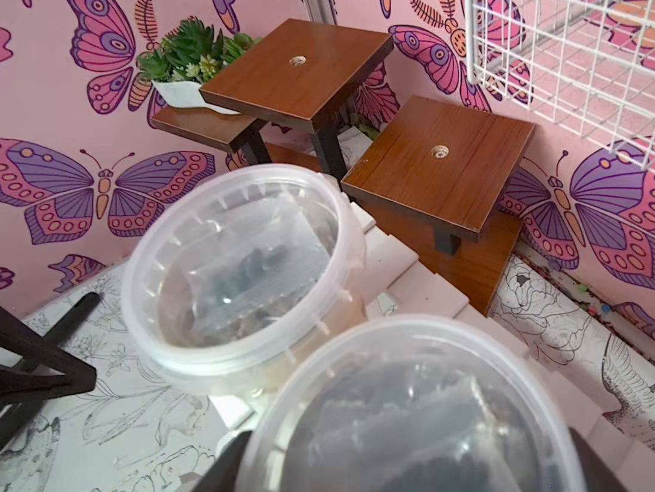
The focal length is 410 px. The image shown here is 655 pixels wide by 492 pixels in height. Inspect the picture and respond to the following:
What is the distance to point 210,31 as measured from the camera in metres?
0.526

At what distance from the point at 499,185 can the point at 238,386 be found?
1.032ft

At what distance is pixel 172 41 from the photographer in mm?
517

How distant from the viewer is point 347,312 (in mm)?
116

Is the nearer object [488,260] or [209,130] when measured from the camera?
[488,260]

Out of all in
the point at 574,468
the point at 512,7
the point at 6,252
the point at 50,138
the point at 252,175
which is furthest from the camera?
the point at 6,252

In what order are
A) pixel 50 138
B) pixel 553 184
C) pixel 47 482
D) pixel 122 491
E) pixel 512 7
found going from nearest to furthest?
1. pixel 512 7
2. pixel 553 184
3. pixel 122 491
4. pixel 47 482
5. pixel 50 138

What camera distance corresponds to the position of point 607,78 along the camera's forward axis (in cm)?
29.8

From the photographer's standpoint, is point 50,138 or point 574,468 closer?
point 574,468

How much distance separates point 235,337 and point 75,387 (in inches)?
9.72

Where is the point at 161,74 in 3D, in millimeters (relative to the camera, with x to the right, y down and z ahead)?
(-202, -203, 558)

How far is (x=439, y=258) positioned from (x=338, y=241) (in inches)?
16.14

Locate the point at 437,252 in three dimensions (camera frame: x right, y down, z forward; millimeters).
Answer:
(143, 8, 508)

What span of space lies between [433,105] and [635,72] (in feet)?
0.697

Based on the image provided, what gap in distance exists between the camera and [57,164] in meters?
0.645

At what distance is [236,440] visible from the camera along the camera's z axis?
0.316 ft

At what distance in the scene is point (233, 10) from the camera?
0.630m

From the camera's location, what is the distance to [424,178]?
38.4 cm

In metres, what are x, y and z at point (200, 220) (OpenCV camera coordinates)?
(-0.039, -0.008, 0.141)

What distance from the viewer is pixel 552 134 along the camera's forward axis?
385mm

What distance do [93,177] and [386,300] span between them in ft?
2.043

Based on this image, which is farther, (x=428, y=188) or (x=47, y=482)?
(x=47, y=482)

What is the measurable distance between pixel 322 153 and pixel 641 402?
424mm
